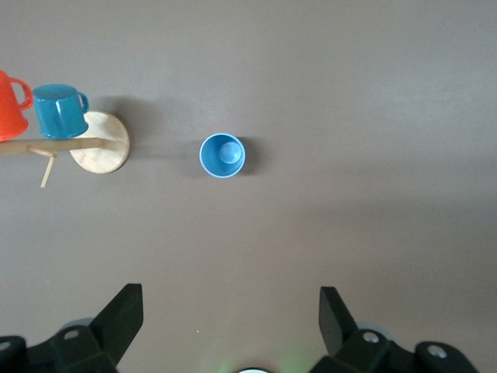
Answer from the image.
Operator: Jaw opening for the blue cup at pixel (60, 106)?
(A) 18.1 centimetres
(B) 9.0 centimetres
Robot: B
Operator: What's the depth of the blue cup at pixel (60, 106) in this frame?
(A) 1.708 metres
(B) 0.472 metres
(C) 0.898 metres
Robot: B
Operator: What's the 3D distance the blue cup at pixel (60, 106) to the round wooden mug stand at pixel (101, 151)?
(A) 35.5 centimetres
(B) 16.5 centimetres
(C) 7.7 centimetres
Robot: B
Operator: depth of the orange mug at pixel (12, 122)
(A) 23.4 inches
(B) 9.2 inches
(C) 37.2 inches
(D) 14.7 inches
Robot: D
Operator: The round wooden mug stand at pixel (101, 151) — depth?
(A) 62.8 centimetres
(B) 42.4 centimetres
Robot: A
